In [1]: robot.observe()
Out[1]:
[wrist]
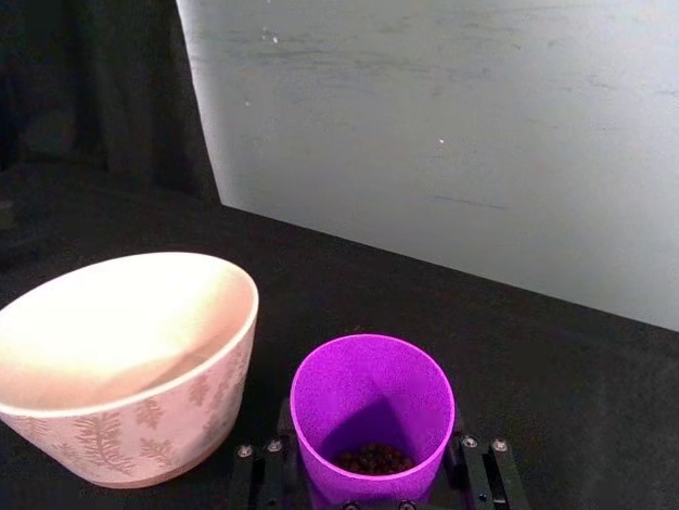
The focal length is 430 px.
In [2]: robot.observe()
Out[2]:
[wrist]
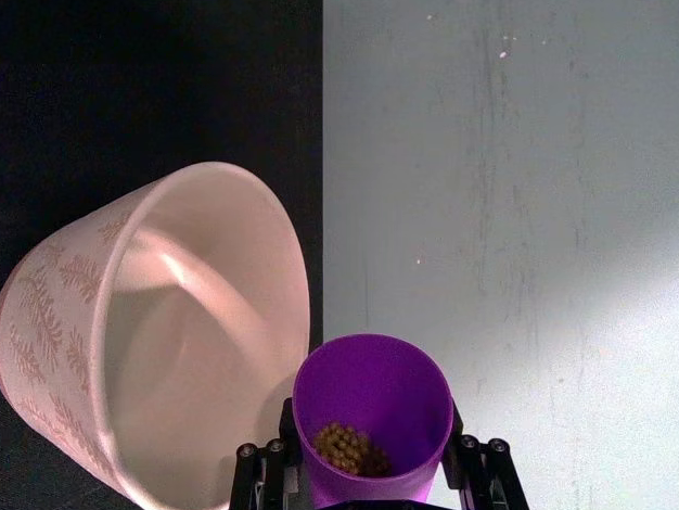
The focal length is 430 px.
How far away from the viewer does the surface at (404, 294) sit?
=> The z-distance from the camera to the surface at (404, 294) is 70.6 cm.
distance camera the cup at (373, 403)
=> The camera's distance to the cup at (373, 403) comes out to 16.8 cm.
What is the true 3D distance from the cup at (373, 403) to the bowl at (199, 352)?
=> The bowl at (199, 352) lies at a distance from the cup at (373, 403) of about 10.9 cm.
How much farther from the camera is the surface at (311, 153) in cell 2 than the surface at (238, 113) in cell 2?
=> Taking the surface at (238, 113) in cell 2 as the reference, the surface at (311, 153) in cell 2 is farther away by 10.1 cm.
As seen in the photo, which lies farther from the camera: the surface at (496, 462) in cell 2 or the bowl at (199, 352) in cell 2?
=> Between the surface at (496, 462) in cell 2 and the bowl at (199, 352) in cell 2, the object deeper in the scene is the bowl at (199, 352) in cell 2.
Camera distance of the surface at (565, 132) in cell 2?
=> In camera coordinates, the surface at (565, 132) in cell 2 has a depth of 62.9 cm.
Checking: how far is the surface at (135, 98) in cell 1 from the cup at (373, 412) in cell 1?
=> The segment joining the surface at (135, 98) in cell 1 and the cup at (373, 412) in cell 1 has a length of 80.9 cm.
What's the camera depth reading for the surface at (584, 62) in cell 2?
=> The surface at (584, 62) in cell 2 sits 62.4 cm from the camera.
